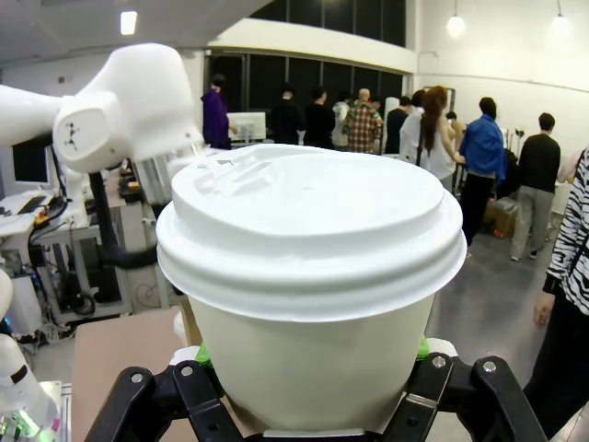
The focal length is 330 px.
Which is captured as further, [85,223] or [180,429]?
[85,223]

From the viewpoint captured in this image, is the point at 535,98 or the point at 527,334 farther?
the point at 535,98

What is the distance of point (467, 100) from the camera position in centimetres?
615.7

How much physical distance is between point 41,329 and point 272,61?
6264 millimetres

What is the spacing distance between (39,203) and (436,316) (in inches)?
125.26

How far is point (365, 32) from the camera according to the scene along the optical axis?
6592mm

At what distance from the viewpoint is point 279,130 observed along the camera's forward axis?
426.5 centimetres

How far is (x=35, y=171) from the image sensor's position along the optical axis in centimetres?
224.3

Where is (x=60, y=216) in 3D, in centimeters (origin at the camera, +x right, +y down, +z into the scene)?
(-158.6, -8.0, 187.4)

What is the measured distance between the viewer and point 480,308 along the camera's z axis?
2414 mm

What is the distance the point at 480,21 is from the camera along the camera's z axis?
5196 millimetres

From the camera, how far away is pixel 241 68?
241.05 inches

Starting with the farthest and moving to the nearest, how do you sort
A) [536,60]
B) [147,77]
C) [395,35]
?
[395,35] > [536,60] > [147,77]

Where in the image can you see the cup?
(307,276)

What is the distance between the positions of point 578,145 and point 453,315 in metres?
4.469

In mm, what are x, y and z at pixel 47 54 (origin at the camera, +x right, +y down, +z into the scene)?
(-4277, -3001, 4049)

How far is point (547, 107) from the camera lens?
4496 mm

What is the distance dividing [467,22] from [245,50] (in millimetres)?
4756
